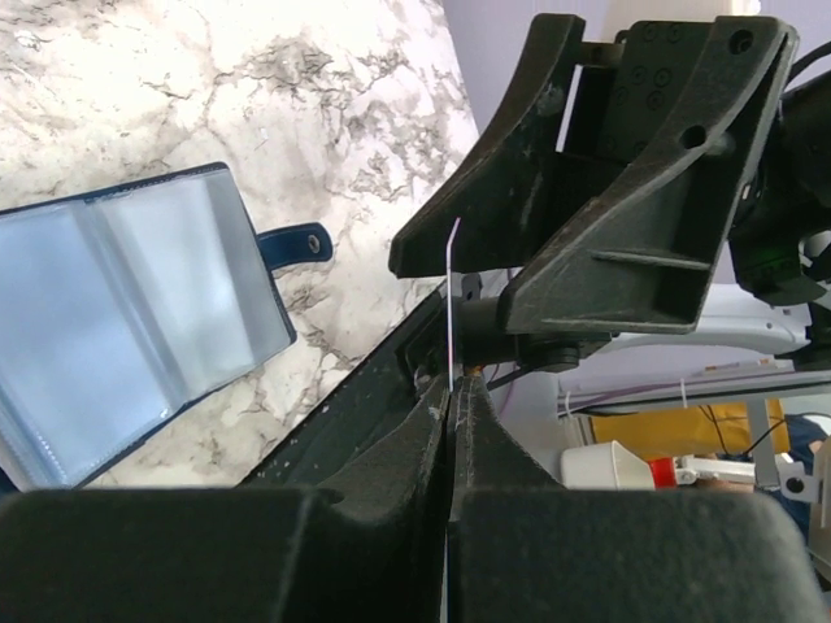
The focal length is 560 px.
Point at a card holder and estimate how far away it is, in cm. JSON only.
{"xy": [103, 301], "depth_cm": 22.5}
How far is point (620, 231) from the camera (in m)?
0.173
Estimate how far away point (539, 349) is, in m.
0.465
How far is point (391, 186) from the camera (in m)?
0.482
